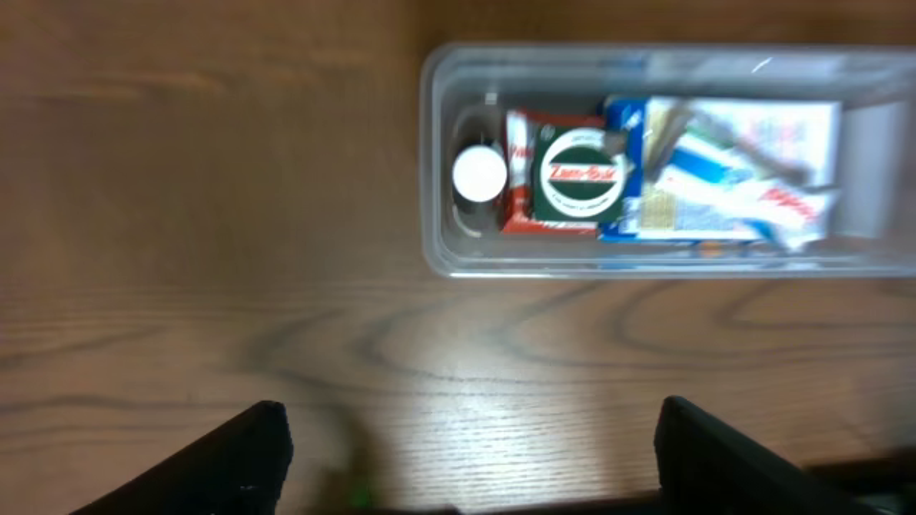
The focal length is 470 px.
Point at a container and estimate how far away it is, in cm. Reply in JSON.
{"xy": [484, 79], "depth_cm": 31.3}
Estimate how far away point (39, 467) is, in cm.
38.9
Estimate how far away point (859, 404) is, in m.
0.411
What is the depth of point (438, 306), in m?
0.386
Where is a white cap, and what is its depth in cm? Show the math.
Location: (478, 169)
Opposite edges: (480, 145), (480, 202)
Span in the image = 202 - 145 = 57 px
Actual span ≈ 3.3 cm
Depth = focal length × actual span / span in the image = 470 × 3.3 / 57 = 27.2 cm
